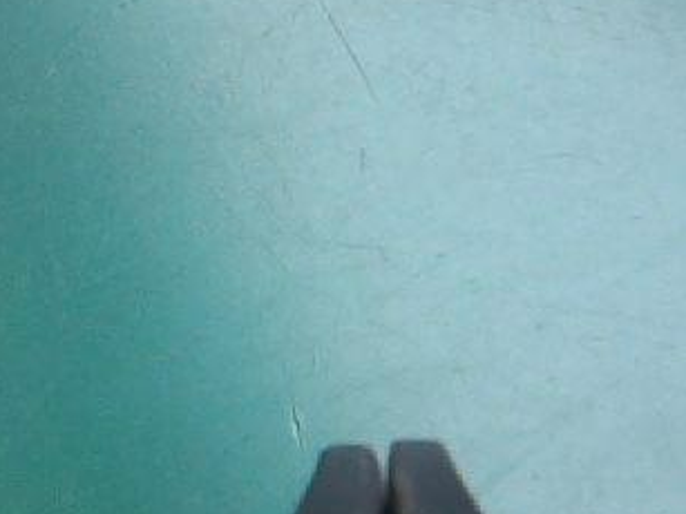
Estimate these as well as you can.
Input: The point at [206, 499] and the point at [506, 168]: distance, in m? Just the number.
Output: 0.110
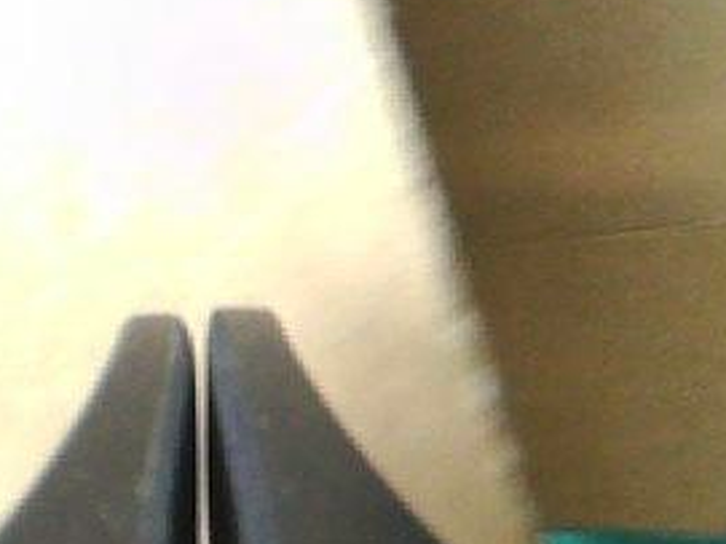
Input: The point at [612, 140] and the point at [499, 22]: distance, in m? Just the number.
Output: 0.039
